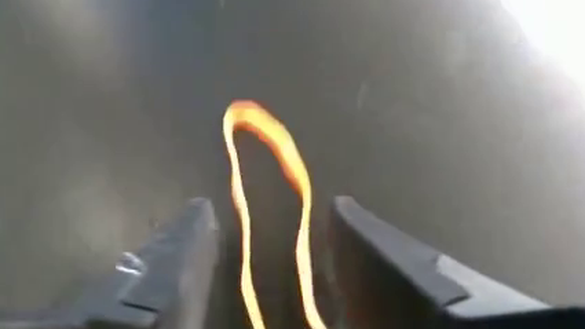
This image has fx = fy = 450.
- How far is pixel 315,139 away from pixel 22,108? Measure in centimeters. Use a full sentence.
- Pixel 315,139 and pixel 22,108 sit about 10.4 centimetres from each other.
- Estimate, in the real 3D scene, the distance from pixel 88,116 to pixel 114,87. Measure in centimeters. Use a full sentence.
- From pixel 88,116 to pixel 114,87 it is 1.4 centimetres.
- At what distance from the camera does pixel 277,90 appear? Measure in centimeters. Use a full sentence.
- Pixel 277,90 is at a depth of 15.5 centimetres.
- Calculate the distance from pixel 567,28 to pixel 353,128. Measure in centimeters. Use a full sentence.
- Going straight from pixel 567,28 to pixel 353,128 covers 8.6 centimetres.
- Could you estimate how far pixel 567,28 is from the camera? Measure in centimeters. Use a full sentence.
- Pixel 567,28 appears at a camera distance of 16.8 centimetres.
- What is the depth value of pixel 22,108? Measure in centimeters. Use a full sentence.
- Along the camera's viewing axis, pixel 22,108 is 14.8 centimetres out.
